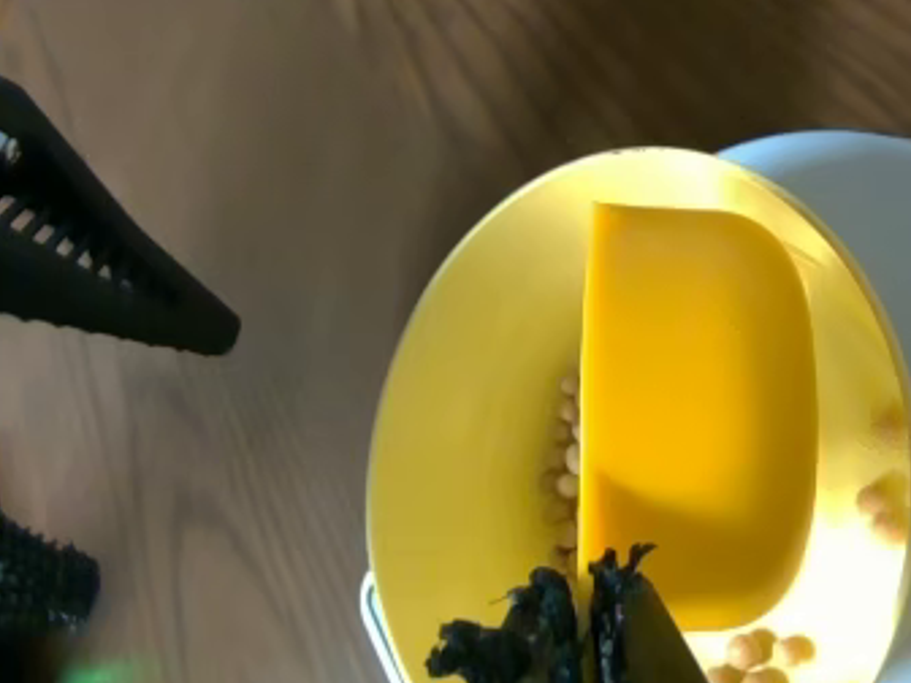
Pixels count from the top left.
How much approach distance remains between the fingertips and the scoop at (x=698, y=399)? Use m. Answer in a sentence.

Projected onto the approach axis, the distance from the fingertips to the scoop at (x=698, y=399) comes to 0.030 m.

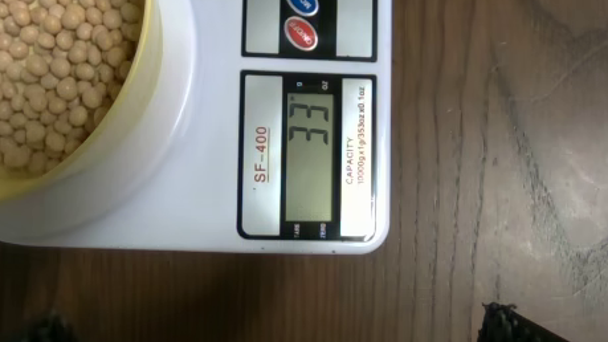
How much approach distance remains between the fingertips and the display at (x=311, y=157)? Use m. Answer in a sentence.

Projected onto the approach axis, the distance from the fingertips to the display at (x=311, y=157) comes to 0.091 m.

